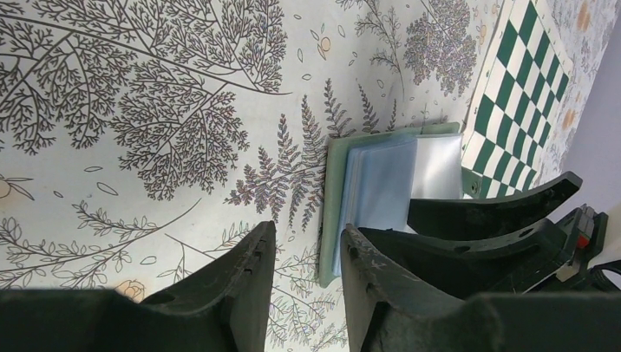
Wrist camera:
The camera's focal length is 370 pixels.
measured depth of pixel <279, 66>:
18.6 centimeters
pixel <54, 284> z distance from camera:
13.9 centimeters
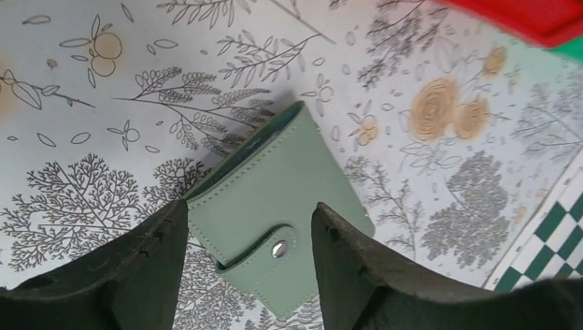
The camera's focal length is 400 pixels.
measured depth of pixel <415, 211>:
28.6 centimeters
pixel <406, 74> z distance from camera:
23.0 centimeters
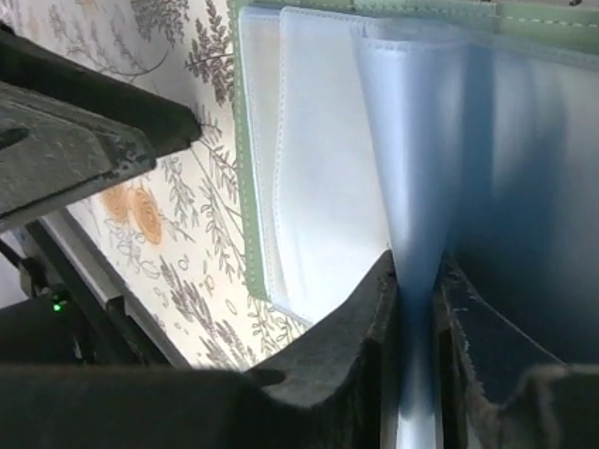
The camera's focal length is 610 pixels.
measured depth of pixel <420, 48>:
11.5 centimeters
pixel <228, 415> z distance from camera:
3.8 centimeters
